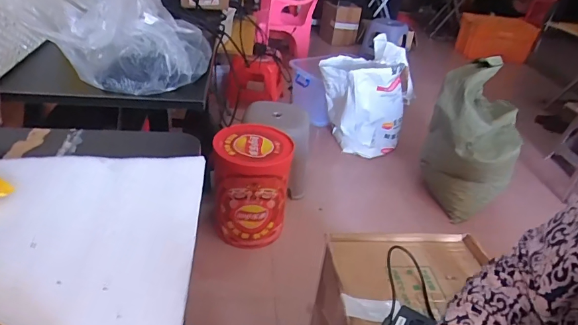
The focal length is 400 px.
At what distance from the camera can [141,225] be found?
369 millimetres

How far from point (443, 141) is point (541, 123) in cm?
125.2

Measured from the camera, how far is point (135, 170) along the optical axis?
425mm

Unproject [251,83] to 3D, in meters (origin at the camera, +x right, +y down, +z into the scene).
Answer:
(-0.256, -0.536, 2.728)

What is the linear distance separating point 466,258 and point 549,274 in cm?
50.5

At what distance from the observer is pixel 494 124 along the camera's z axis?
157.7 centimetres

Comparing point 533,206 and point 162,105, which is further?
point 533,206

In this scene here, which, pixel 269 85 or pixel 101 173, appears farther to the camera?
pixel 269 85

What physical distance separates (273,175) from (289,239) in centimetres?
35.0

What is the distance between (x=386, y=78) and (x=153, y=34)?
141.5cm

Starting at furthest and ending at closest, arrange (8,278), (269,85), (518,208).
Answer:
(269,85) > (518,208) > (8,278)

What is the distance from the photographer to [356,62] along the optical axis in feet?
6.497

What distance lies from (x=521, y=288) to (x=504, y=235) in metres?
1.552

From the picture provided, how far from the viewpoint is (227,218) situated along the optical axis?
1.359 metres

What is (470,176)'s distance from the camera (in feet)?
5.342

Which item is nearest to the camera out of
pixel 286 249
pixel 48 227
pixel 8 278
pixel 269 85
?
pixel 8 278

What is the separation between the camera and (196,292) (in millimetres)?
1234

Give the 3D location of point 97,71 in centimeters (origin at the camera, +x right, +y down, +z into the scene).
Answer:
(-28.4, -13.5, 59.2)

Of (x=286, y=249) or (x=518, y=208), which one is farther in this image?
(x=518, y=208)

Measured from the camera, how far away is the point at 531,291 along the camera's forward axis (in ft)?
1.074

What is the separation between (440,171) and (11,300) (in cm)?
160.5

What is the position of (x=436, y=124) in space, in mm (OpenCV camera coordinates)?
(632, -163, 1712)

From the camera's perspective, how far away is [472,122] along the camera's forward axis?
152.6 cm
